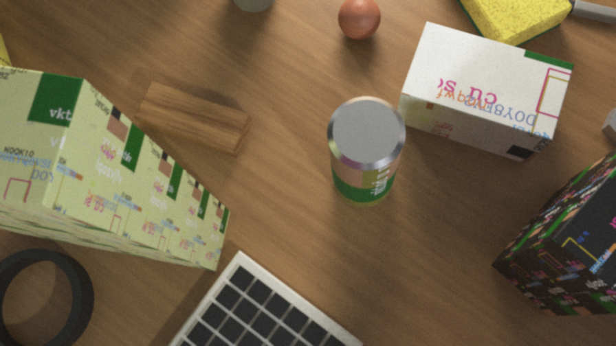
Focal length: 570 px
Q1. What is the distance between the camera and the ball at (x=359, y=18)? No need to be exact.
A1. 0.51 m

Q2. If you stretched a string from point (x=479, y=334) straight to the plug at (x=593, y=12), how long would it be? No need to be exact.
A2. 0.31 m

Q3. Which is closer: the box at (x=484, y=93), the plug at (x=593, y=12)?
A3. The box

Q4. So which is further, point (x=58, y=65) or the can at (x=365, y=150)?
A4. Point (x=58, y=65)

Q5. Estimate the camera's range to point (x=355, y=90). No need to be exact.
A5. 0.53 m

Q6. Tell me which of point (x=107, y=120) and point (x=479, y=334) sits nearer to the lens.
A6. Point (x=107, y=120)

